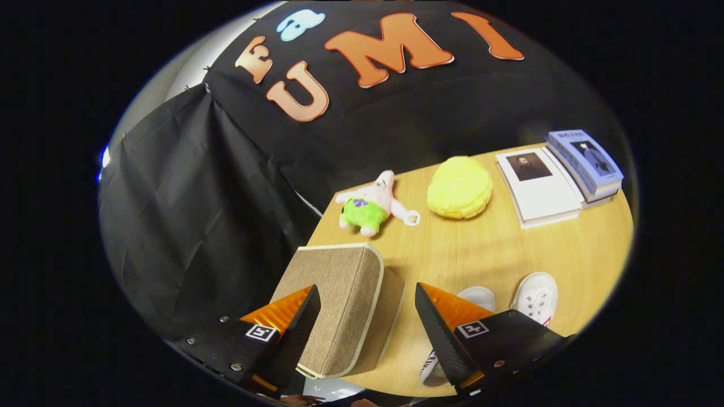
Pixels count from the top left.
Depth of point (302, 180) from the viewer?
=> About 111.0 cm
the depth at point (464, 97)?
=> About 46.0 cm
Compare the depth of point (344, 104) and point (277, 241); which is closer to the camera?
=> Point (344, 104)
